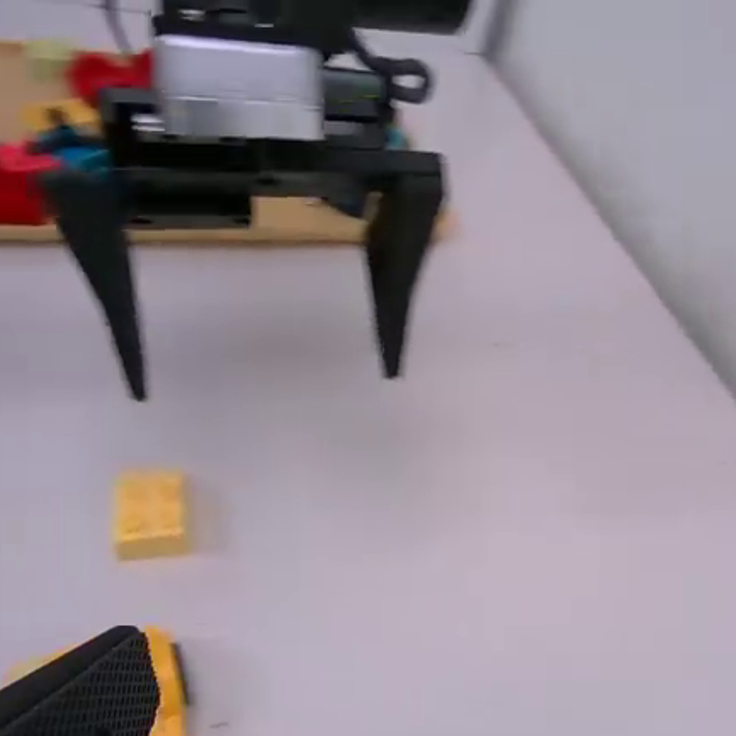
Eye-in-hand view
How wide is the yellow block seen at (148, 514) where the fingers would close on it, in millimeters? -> 32 millimeters.
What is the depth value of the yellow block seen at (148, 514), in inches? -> 12.4 inches.
